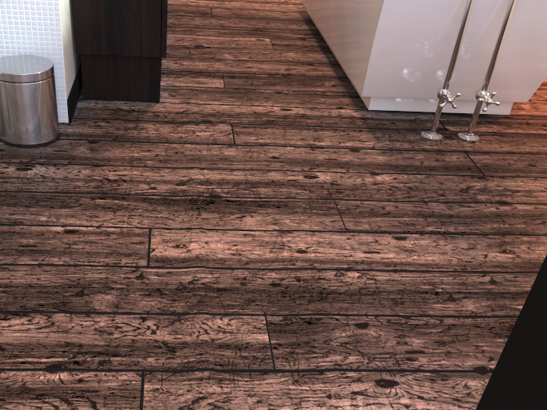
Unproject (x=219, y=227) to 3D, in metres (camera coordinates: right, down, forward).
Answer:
(-0.17, 0.07, 2.11)

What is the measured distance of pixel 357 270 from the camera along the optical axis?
6.51 feet

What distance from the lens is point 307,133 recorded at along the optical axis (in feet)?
9.23

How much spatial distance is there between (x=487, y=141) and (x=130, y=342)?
1.86 metres

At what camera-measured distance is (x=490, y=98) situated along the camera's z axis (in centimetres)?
276

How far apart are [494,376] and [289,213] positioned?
3.27 feet

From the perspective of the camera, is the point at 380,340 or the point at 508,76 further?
the point at 508,76

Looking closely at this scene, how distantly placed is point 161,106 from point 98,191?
0.79 metres

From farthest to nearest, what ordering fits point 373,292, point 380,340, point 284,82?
point 284,82
point 373,292
point 380,340

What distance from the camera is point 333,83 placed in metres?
3.39

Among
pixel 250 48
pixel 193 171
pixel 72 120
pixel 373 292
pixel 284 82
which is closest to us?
pixel 373 292

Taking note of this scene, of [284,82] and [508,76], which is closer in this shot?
[508,76]

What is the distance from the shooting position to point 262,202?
228 cm

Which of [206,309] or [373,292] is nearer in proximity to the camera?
[206,309]

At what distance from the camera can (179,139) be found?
265 centimetres

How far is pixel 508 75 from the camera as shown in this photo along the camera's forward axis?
295 centimetres

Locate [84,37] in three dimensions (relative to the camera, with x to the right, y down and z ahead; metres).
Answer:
(-0.76, -0.67, 2.77)

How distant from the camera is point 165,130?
107 inches

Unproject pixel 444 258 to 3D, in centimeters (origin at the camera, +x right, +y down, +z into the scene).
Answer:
(51, 16, 209)

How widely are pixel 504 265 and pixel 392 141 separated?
2.89ft

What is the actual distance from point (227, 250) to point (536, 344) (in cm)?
99

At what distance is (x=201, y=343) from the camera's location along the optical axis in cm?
165

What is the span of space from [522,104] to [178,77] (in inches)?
63.6
